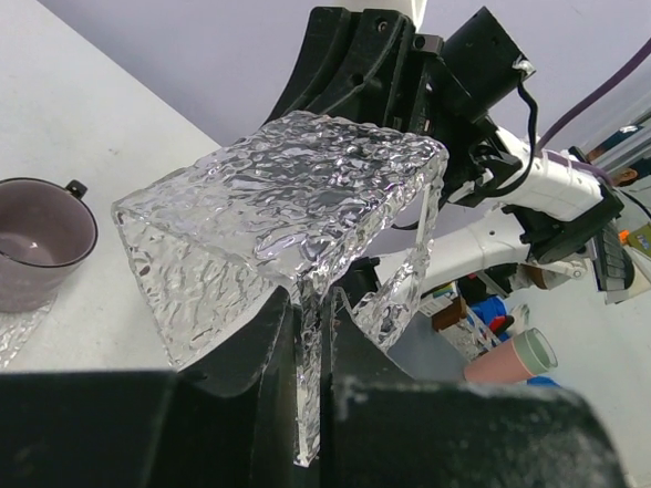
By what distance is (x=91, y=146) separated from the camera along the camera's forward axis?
0.55 meters

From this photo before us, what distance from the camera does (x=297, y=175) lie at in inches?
6.15

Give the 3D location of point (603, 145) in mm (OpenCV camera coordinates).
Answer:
(501, -177, 776)

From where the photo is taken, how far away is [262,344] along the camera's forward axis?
9.1 cm

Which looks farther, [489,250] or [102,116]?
[102,116]

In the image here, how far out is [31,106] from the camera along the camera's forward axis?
521 millimetres

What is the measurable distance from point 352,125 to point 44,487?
178mm

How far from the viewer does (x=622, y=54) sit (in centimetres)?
69.8

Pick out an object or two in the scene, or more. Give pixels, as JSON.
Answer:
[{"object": "clear box", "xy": [283, 200]}]

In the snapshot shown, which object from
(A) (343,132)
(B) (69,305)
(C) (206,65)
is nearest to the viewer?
(A) (343,132)

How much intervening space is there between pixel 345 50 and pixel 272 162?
4.34 inches

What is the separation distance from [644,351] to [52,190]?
93.68 inches

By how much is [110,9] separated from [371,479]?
81.9 cm

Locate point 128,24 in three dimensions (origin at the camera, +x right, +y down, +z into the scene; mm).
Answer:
(-311, -347, 682)

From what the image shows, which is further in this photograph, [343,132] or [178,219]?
[343,132]

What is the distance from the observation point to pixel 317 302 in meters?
0.12

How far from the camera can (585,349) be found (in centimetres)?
214.2

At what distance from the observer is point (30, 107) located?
0.52 m
